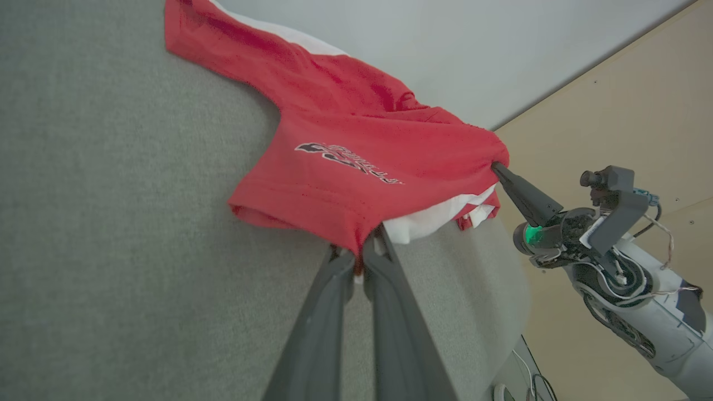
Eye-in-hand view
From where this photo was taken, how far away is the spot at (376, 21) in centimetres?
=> 49 cm from the camera.
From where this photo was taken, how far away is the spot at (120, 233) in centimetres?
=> 14 cm from the camera.
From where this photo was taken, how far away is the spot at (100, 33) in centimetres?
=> 19 cm from the camera.
